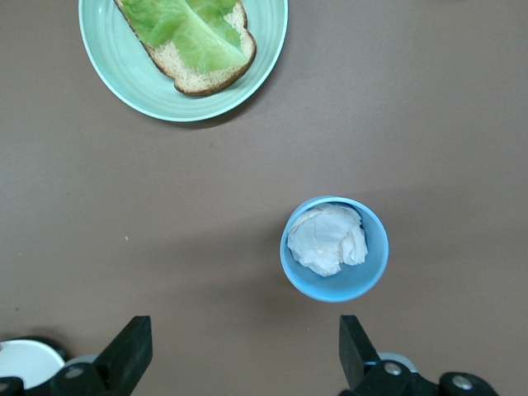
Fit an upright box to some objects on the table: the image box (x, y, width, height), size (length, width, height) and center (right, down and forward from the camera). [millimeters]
1. blue bowl: [280, 196, 109, 107], [82, 79, 98], [57, 37, 288] mm

